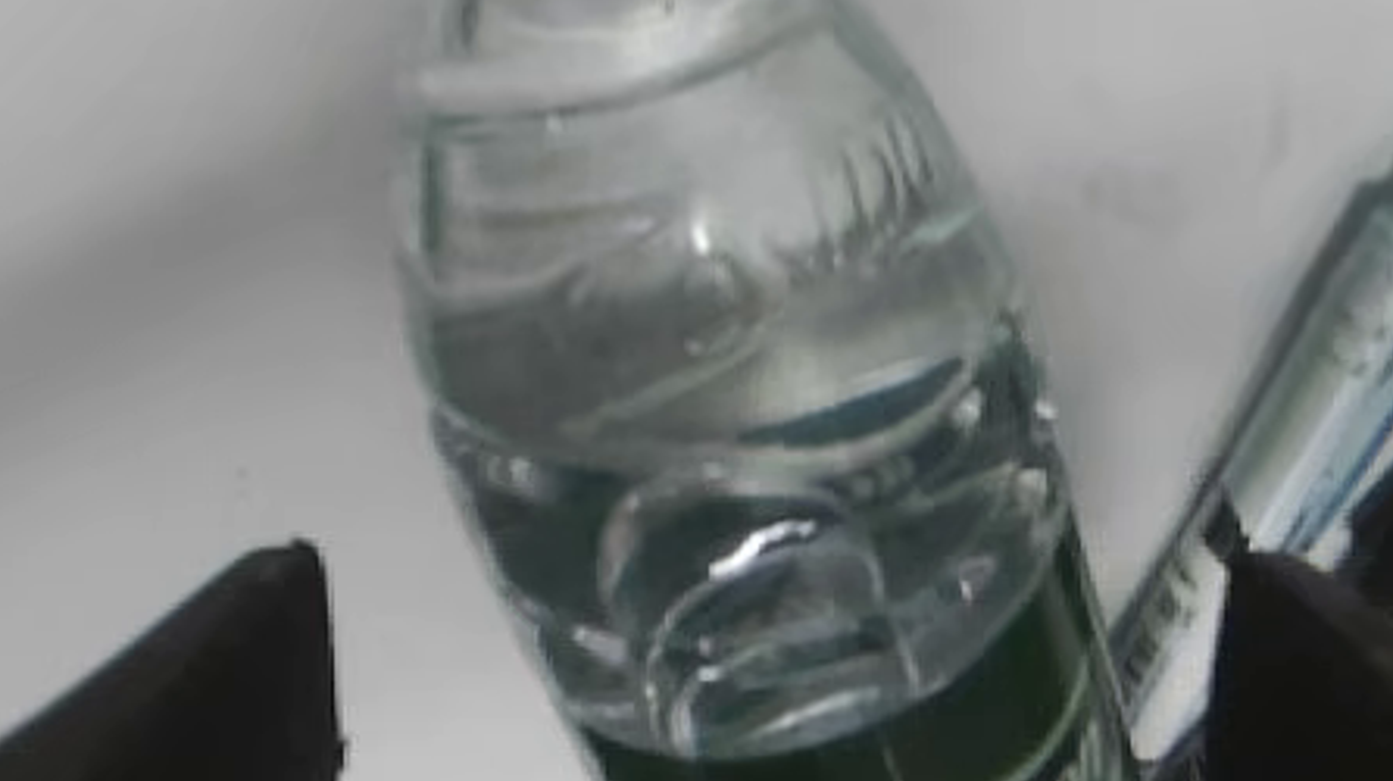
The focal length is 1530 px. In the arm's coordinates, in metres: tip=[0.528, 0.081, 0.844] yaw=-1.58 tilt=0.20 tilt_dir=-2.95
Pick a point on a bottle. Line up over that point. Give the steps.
Bottle: at (744, 417)
Where the gripper would land: (761, 575)
Offset right in the picture ≈ -0.001 m
Offset up in the picture ≈ 0.014 m
Picture right, in the arm's axes = (cos(yaw), sin(yaw)) = (cos(-1.58), sin(-1.58)) = (-0.009, -1.000)
Picture up, in the arm's axes = (-sin(yaw), cos(yaw)) = (1.000, -0.009)
Move = offset right * picture right + offset up * picture up = -0.001 * (-0.009, -1.000) + 0.014 * (1.000, -0.009) = (0.014, 0.001) m
Target = tip + move = (0.528, 0.081) + (0.014, 0.001) = (0.542, 0.082) m
Distance to move = sqrt(0.014^2 + 0.001^2) = 0.014 m
Already lined up (within 0.02 m)? 0.014 < 0.02, so yes
